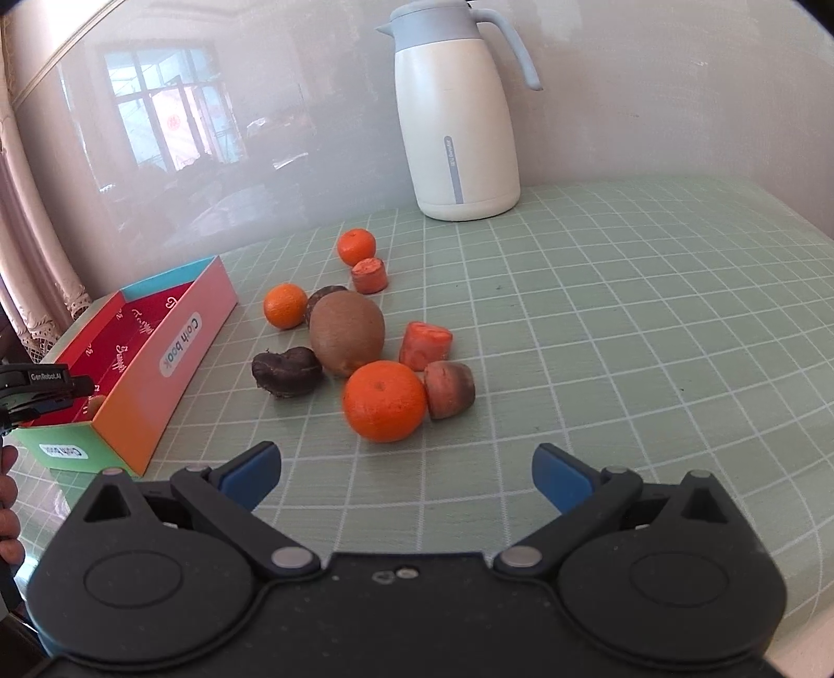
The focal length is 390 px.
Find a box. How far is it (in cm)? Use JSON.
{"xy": [172, 321], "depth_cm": 27.9}
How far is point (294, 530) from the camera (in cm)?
17.1
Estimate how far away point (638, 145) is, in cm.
43.8
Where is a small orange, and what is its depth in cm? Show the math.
Location: (383, 396)
Opposite edges: (342, 401), (426, 401)
Span in the image = 426 − 342 = 84 px
Actual span ≈ 4.2 cm
Depth = focal length × actual span / span in the image = 390 × 4.2 / 84 = 19.5 cm
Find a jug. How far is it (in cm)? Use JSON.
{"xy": [453, 109], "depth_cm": 34.6}
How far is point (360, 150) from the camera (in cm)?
49.3
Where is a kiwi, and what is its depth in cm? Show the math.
Location: (345, 323)
Opposite edges: (309, 333), (384, 333)
Span in the image = 384 − 309 = 75 px
Actual span ≈ 4.8 cm
Depth = focal length × actual span / span in the image = 390 × 4.8 / 75 = 25.0 cm
